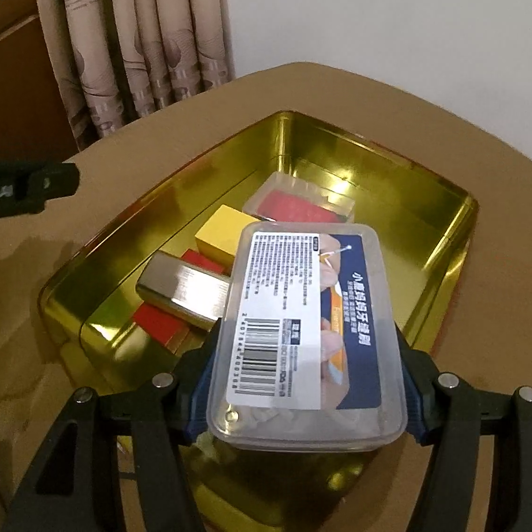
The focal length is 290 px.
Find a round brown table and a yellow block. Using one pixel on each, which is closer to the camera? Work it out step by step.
Round brown table: pixel (522, 203), depth ≈ 25.6 cm
Yellow block: pixel (223, 233), depth ≈ 17.4 cm
Comparison: 17.4 < 25.6
Closer: yellow block
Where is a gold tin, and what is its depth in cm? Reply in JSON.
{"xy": [432, 189], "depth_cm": 20.1}
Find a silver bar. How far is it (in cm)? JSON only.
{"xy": [183, 290], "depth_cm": 15.2}
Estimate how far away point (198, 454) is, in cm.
11.7
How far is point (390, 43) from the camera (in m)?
0.36
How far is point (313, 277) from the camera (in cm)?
10.5
